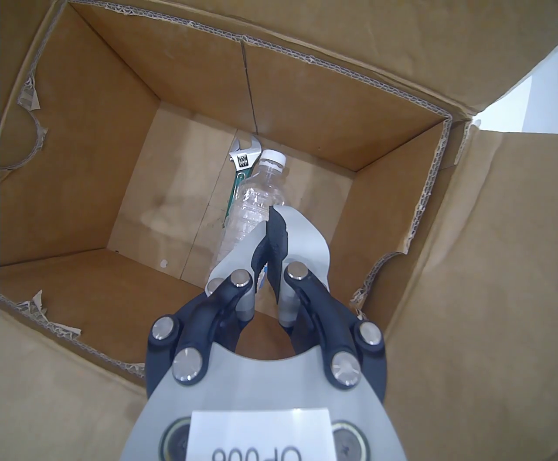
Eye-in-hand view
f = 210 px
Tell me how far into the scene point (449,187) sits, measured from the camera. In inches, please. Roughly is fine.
Roughly 5 inches.

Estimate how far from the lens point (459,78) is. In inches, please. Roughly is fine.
Roughly 4 inches.

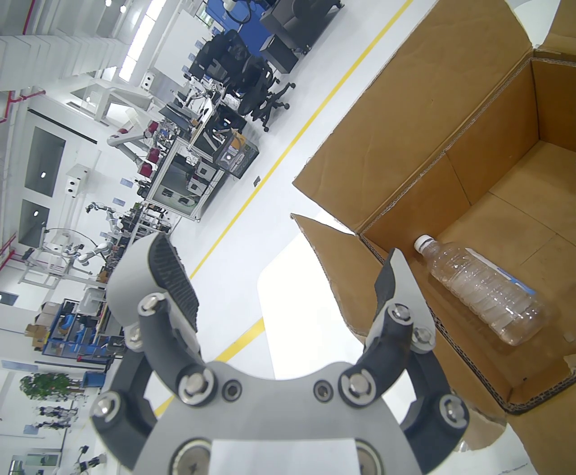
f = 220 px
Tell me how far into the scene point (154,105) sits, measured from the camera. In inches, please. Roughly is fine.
Roughly 192 inches.

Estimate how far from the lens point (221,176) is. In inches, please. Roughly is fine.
Roughly 130 inches.

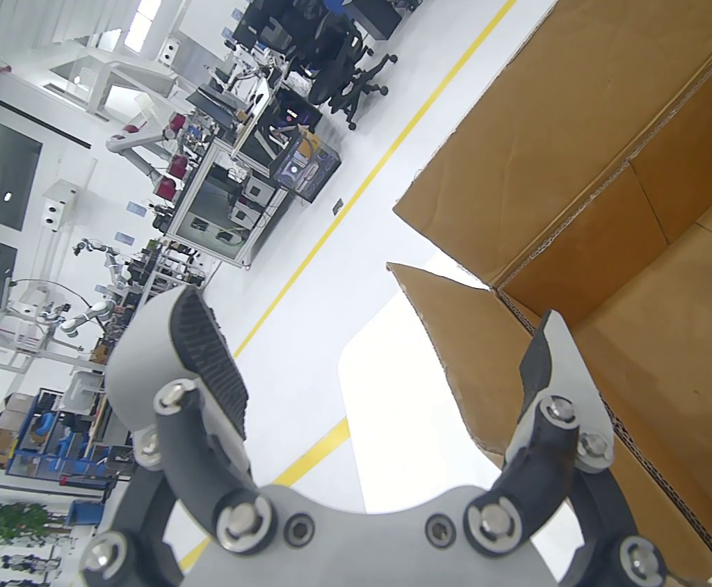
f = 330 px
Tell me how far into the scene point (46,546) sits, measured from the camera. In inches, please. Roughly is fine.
Roughly 207 inches.

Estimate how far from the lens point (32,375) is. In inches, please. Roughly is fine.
Roughly 203 inches.

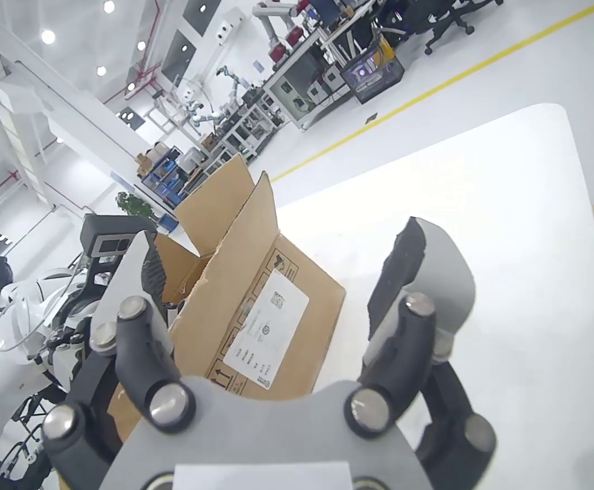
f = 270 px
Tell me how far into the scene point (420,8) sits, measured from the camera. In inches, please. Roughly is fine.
Roughly 90 inches.

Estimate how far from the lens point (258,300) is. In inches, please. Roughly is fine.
Roughly 13 inches.

